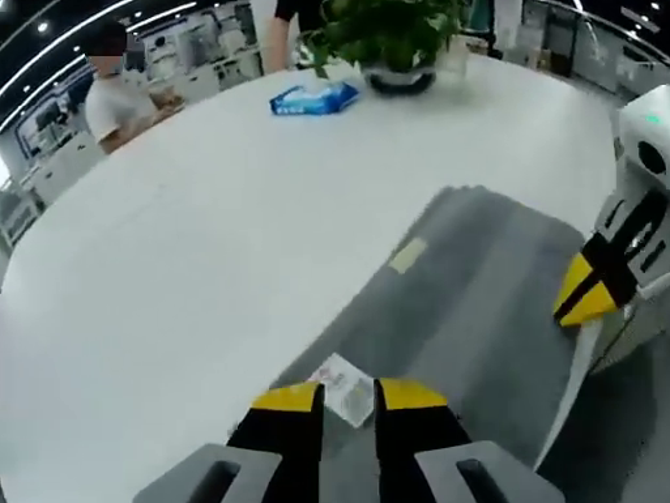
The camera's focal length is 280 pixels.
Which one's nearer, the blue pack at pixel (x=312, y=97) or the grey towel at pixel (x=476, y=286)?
The grey towel
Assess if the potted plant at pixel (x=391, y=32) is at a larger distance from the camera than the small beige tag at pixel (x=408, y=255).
Yep
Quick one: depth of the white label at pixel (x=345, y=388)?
16.6 cm
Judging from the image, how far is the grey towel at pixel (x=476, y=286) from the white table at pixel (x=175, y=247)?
32.1 cm
